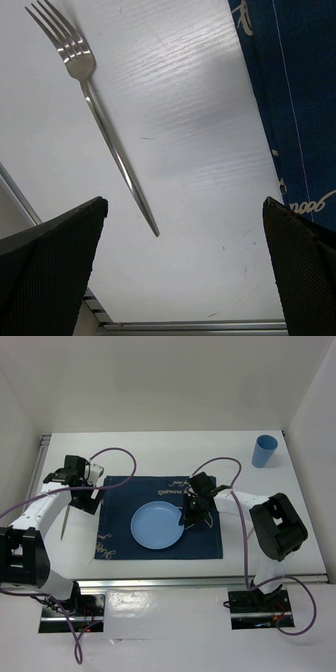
Q1. Euclidean distance, fingertips → the metal rail at x=193, y=325? No need to be exact. Answer in a sentence.
A1. I'd put it at 277 millimeters.

